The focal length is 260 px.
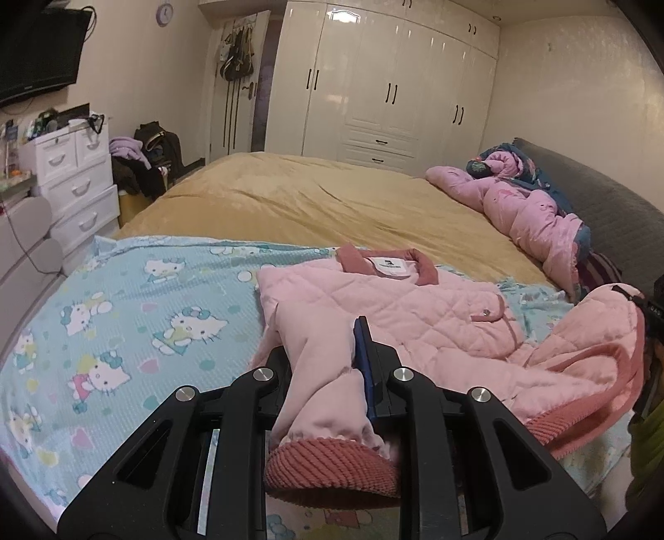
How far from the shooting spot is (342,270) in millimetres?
517

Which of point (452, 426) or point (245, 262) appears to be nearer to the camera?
point (452, 426)

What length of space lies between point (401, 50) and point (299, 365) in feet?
9.600

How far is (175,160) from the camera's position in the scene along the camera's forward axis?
168.0cm

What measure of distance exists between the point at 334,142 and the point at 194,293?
242.1 centimetres

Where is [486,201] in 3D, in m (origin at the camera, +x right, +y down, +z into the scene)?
(0.874, -0.357, 1.223)

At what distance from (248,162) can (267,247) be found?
95.2 cm

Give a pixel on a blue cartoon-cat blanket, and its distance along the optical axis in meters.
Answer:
(125, 316), 0.329 meters

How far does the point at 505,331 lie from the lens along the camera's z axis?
37.0cm

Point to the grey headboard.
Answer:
(602, 195)

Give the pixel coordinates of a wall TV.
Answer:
(37, 58)

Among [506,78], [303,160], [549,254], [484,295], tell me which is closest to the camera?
[484,295]

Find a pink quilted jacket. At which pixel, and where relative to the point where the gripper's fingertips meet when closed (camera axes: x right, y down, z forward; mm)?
(419,308), offset (144, 36, 268)

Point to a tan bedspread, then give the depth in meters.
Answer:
(311, 200), 0.925 meters

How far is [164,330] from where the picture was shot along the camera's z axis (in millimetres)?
340

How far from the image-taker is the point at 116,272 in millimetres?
403

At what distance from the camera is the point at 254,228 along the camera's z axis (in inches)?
26.56

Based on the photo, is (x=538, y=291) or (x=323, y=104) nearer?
(x=538, y=291)

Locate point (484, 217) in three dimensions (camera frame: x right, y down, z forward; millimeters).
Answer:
(883, -275, 1273)

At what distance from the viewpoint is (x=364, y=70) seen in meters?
1.998

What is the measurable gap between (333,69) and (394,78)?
62.0 cm

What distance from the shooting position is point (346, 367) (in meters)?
0.087
